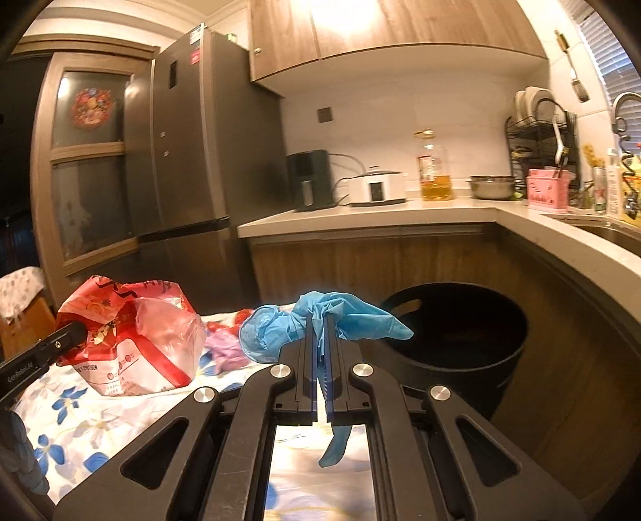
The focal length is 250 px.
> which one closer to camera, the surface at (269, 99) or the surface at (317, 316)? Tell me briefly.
The surface at (317, 316), it seems.
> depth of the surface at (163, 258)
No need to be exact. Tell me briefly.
That's 106 centimeters.
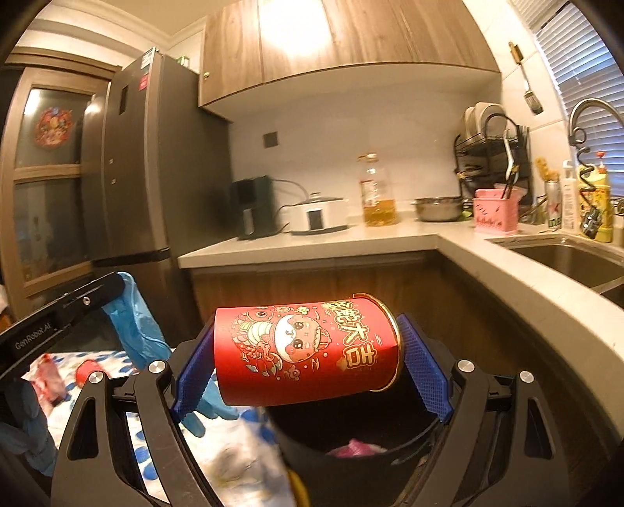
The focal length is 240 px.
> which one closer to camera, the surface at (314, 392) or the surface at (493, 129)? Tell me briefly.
The surface at (314, 392), it seems.
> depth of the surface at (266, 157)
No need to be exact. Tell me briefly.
That's 131 centimeters.
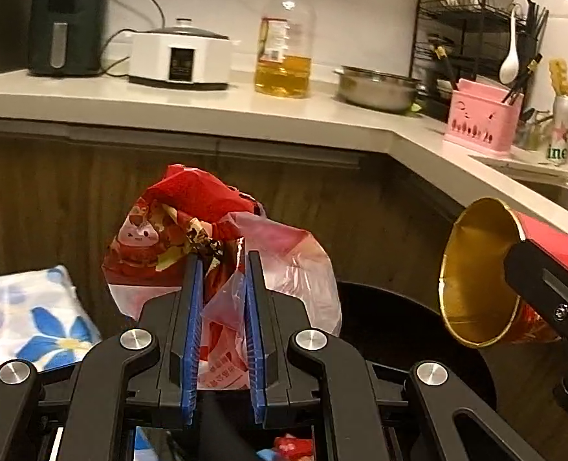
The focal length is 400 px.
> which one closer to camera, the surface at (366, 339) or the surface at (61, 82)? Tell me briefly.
The surface at (366, 339), it seems.
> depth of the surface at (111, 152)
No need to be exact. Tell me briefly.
That's 69 centimeters.
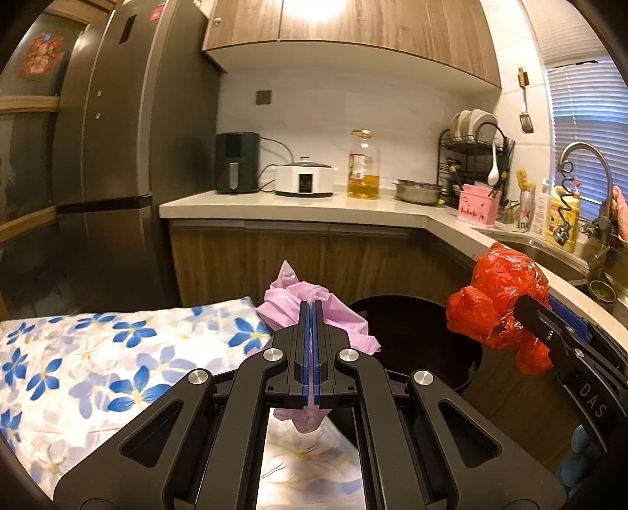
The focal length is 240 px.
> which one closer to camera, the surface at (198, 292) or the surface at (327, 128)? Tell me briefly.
The surface at (198, 292), it seems.
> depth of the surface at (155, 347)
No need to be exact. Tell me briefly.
That's 32 centimeters.
